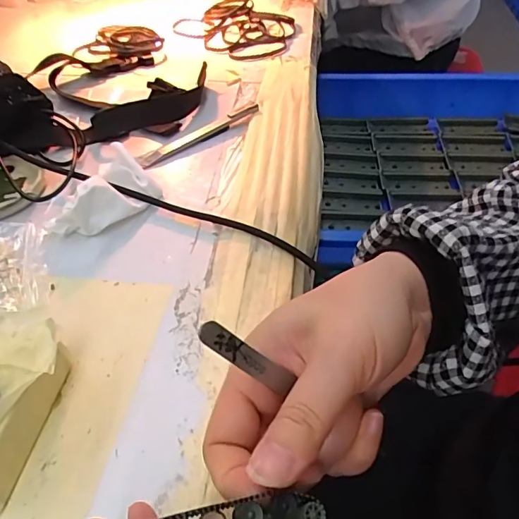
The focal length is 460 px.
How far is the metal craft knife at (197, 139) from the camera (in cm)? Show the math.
Opposite edges: (139, 164), (258, 108)
True span across the line of sight ≈ 11.9 cm
Span in the image = √((258 - 139)² + (164 - 108)²) = 132 px
Depth = focal length × true span / span in the image = 460 × 11.9 / 132 = 41.5 cm
